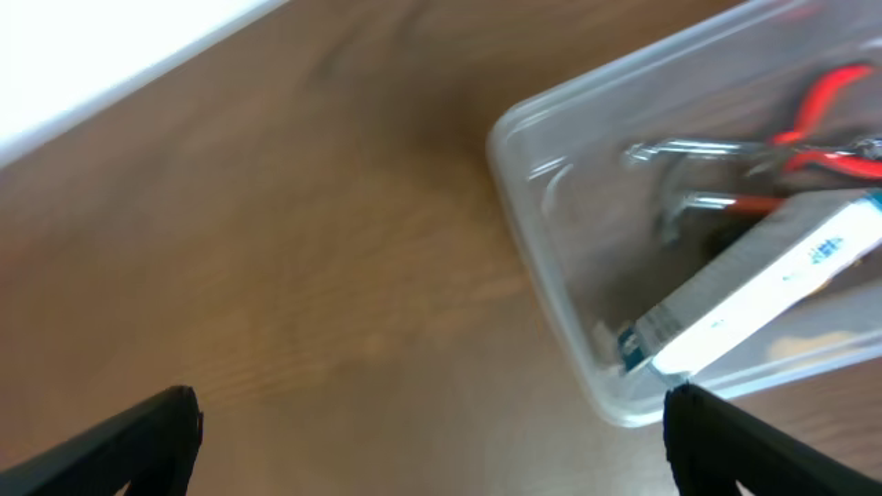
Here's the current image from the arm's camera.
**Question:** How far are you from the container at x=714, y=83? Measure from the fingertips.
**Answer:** About 35.0 centimeters.

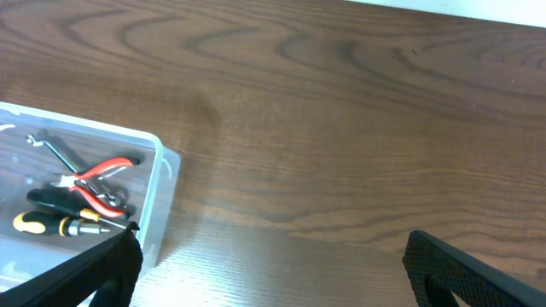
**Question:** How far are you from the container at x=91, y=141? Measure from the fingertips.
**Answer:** About 39.9 centimeters.

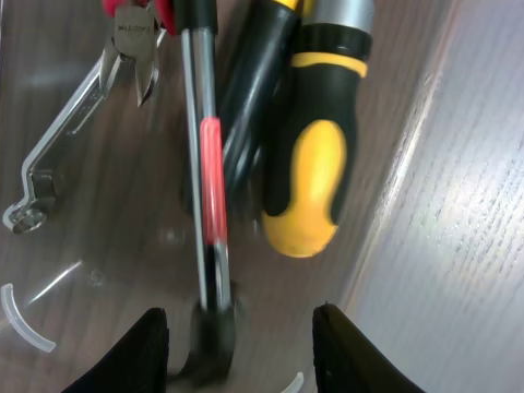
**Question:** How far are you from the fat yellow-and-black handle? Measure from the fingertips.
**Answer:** About 5.4 centimeters.

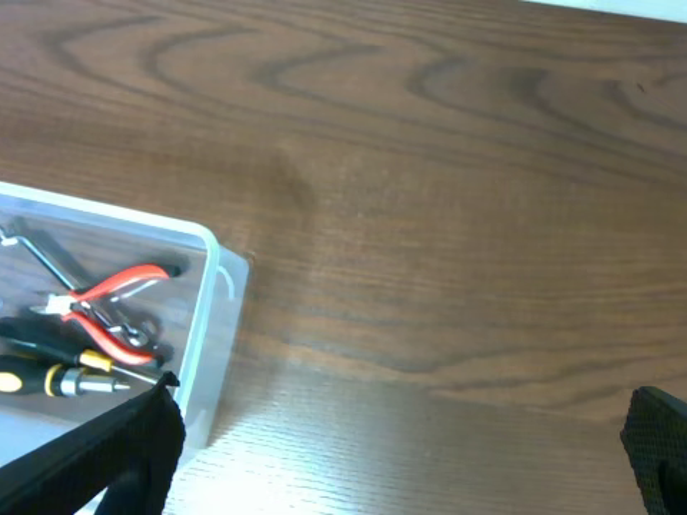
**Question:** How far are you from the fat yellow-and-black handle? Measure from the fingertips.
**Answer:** About 40.6 centimeters.

